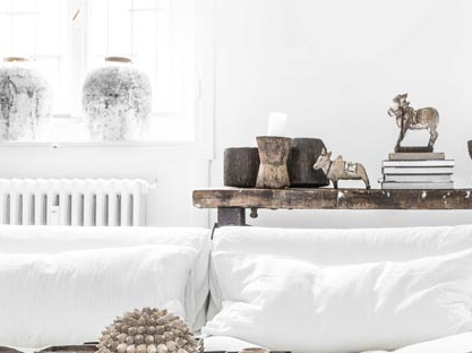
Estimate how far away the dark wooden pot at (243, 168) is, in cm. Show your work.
Opposite edges: (241, 147), (241, 188)
Actual size ≈ 16.5 cm
Apparent size = 188 - 147 = 41 px
Focal length ≈ 970 px
Depth = focal length · actual size / apparent size = 970 · 16.5 / 41 = 390.4 cm
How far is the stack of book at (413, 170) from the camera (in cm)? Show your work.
Opposite edges: (380, 170), (454, 170)
Actual size ≈ 29.3 cm
Apparent size = 454 - 380 = 74 px
Depth = focal length · actual size / apparent size = 970 · 29.3 / 74 = 384.1 cm
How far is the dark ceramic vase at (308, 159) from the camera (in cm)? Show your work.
Opposite edges: (307, 138), (307, 188)
Actual size ≈ 20.1 cm
Apparent size = 188 - 138 = 50 px
Depth = focal length · actual size / apparent size = 970 · 20.1 / 50 = 389.9 cm
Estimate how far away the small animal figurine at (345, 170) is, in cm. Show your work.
Opposite edges: (313, 165), (370, 186)
Actual size ≈ 23.6 cm
Apparent size = √((370 - 313)² + (186 - 165)²) = 61 px
Depth = focal length · actual size / apparent size = 970 · 23.6 / 61 = 375.3 cm
